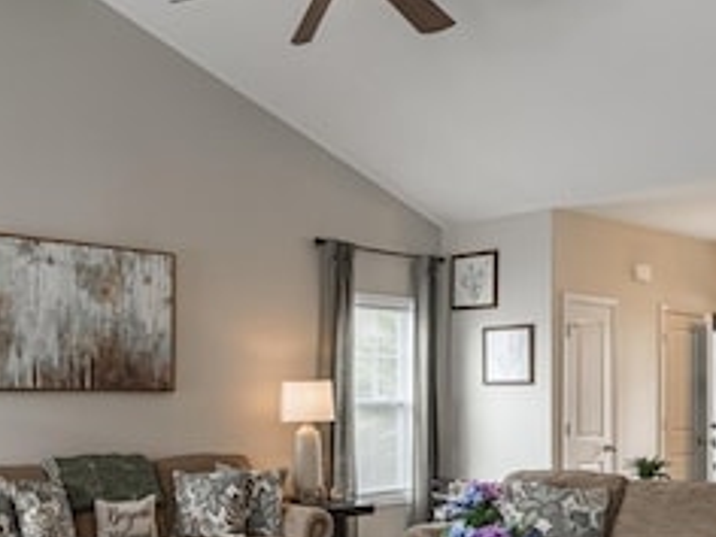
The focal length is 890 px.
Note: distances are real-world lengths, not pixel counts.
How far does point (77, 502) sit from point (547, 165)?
3569 millimetres

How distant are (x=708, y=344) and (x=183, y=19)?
4.76 metres

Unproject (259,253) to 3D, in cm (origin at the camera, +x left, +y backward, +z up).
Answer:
(67, -584, 8)

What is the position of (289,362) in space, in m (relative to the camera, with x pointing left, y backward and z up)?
(0.48, -5.92, -0.64)

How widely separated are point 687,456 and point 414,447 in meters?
2.38

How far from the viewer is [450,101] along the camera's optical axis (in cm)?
561

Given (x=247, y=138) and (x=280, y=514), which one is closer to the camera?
(x=280, y=514)

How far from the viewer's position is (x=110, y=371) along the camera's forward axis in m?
4.99

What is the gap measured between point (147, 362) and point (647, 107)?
3120 millimetres

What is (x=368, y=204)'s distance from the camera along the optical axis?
656 cm

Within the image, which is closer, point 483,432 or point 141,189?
point 141,189

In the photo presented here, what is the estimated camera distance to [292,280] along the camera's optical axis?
6002 millimetres

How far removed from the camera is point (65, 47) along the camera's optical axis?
5.07 m

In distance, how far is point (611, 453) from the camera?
657 cm

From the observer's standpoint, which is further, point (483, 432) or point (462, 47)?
point (483, 432)

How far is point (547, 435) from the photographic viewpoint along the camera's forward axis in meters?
6.15

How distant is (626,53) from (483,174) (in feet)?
5.15

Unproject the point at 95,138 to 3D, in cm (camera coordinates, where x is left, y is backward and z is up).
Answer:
(153, -513, 74)

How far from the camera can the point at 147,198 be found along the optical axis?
532 centimetres

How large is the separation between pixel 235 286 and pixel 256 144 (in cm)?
96

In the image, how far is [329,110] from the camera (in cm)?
594
